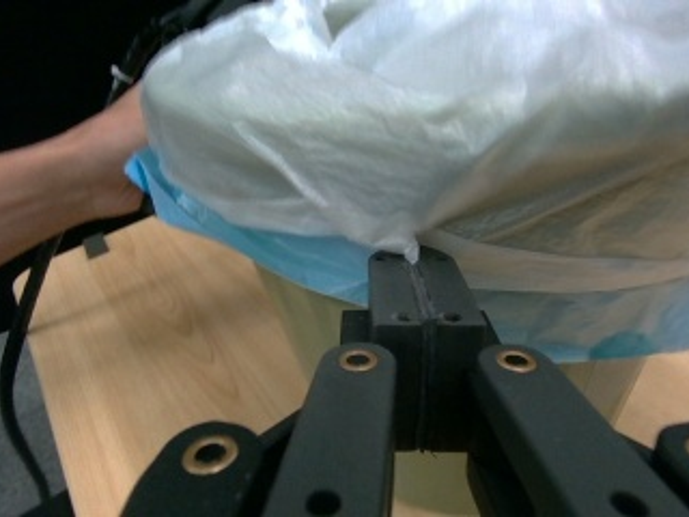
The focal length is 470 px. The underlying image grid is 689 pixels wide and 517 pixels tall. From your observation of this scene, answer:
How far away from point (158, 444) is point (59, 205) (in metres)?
0.156

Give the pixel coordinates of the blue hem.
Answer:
(668, 313)

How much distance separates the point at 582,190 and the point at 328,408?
0.090m

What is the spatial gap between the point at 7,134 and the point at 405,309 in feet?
3.601

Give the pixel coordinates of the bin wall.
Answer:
(304, 313)

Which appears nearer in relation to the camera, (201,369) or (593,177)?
(593,177)

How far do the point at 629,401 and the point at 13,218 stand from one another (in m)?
0.368

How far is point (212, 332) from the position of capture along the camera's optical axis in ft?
1.147

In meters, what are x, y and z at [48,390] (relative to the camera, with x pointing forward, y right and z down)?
(0.329, -0.202, 0.091)

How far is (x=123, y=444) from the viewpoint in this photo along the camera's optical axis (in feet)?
0.921

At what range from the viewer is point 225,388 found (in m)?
0.302

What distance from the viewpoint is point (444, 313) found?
0.262 ft

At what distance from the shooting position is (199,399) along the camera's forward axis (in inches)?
11.78

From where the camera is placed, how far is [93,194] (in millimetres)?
295

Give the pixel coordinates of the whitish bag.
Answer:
[472, 119]

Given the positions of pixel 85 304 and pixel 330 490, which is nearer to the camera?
pixel 330 490

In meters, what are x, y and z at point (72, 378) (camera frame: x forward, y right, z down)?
(0.335, -0.190, 0.084)

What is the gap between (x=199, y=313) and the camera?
0.370 metres

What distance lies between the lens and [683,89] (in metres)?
0.084

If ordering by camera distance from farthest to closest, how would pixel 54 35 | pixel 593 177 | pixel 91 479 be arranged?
pixel 54 35 > pixel 91 479 > pixel 593 177
